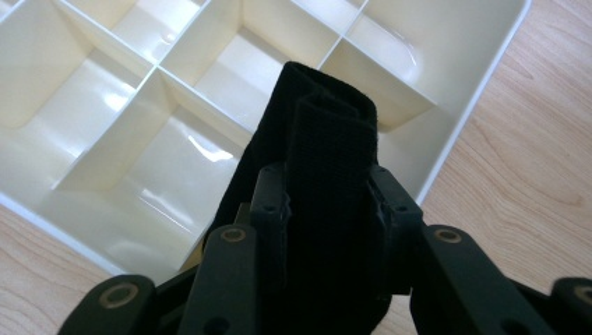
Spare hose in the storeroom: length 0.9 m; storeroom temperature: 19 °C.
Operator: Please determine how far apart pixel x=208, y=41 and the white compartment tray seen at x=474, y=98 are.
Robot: Approximately 129 mm.
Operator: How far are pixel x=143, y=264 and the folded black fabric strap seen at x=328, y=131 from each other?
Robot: Approximately 80 mm.
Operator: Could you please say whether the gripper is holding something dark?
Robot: Yes, a dark fabric item.
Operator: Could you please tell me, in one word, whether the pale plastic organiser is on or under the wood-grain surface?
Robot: On
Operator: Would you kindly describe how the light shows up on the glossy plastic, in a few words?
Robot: Bright, shiny reflections
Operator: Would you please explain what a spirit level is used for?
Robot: A spirit level is used to check whether a surface is perfectly horizontal or vertical.
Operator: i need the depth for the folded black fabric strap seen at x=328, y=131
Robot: Approximately 78 mm.
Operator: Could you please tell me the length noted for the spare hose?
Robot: The spare hose's length is noted as 0.9 m.
